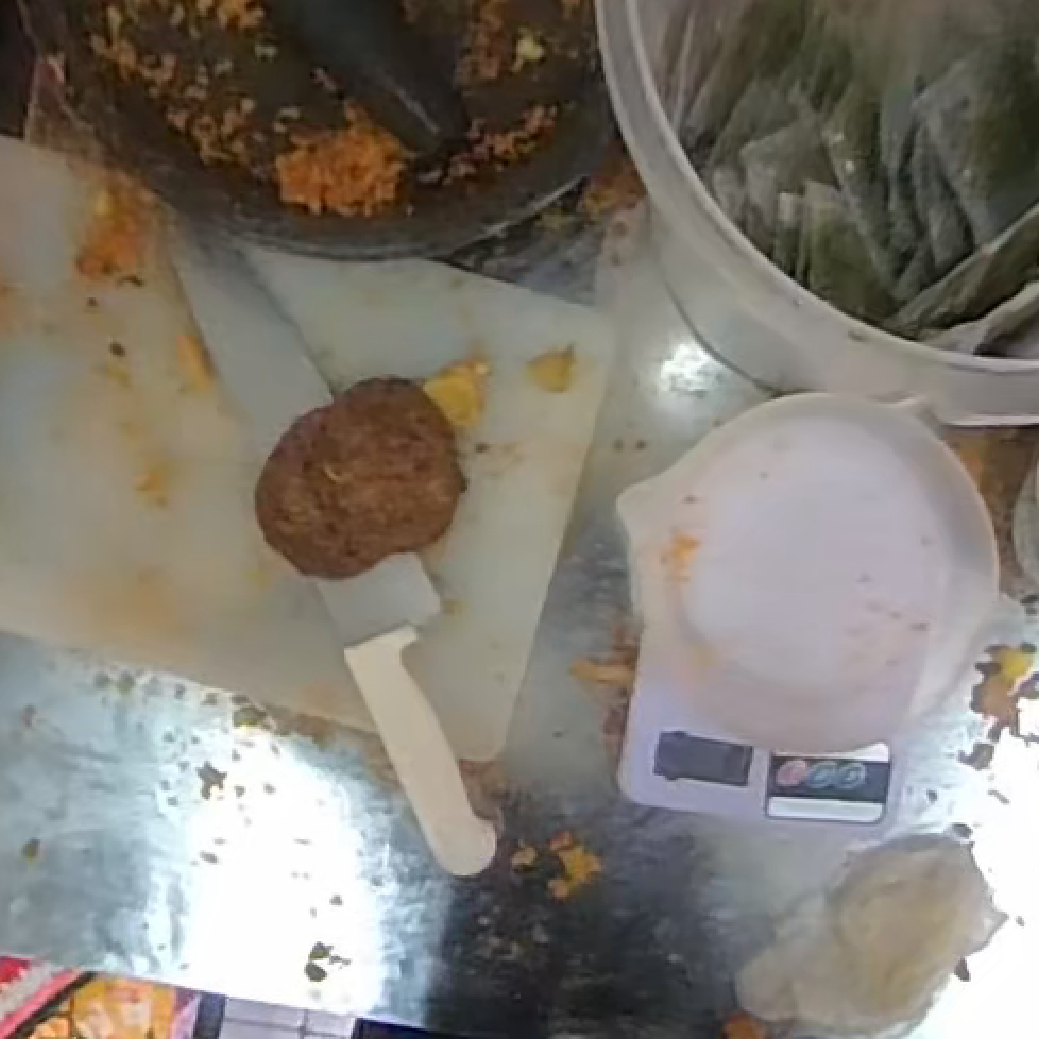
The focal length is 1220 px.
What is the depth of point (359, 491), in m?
0.563
